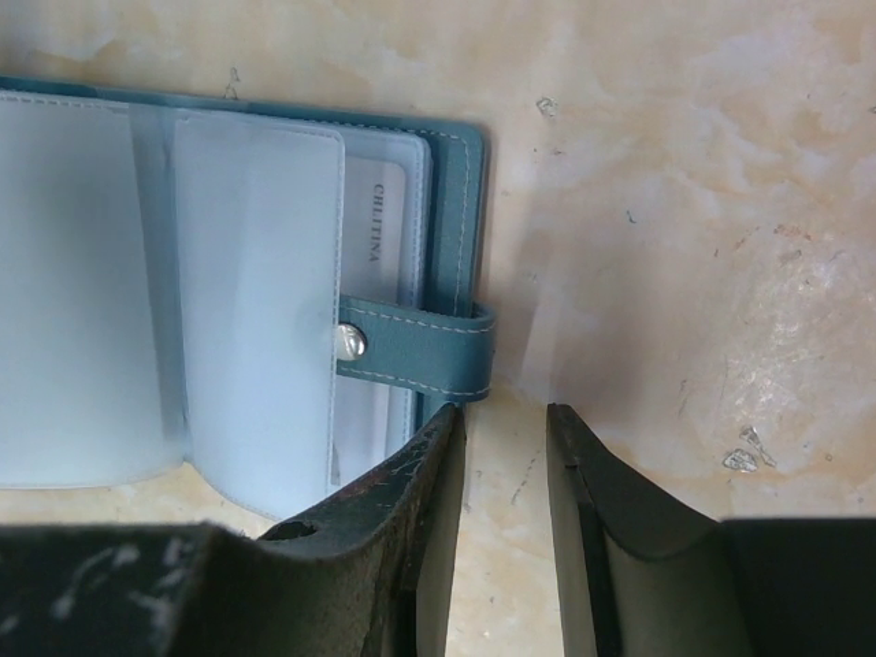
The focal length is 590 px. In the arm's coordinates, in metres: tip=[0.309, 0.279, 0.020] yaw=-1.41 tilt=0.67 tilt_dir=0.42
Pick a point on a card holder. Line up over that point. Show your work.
Card holder: at (226, 418)
Going straight down, the gripper lands at: (511, 407)
Gap right in the picture ≈ -0.073 m
Gap up in the picture ≈ -0.004 m
Picture right, in the arm's axes = (cos(yaw), sin(yaw)) = (cos(-1.41), sin(-1.41)) = (0.160, -0.987)
Picture up, in the arm's axes = (-sin(yaw), cos(yaw)) = (0.987, 0.160)
Move = gap right × picture right + gap up × picture up = -0.073 × (0.160, -0.987) + (-0.004) × (0.987, 0.160) = (-0.016, 0.071) m
New position = tip + move = (0.309, 0.279) + (-0.016, 0.071) = (0.293, 0.350) m
Length of the move = √((-0.016)² + 0.071²) = 0.073 m
Lined up already (within 0.02 m)? 0.073 ≥ 0.02, so no
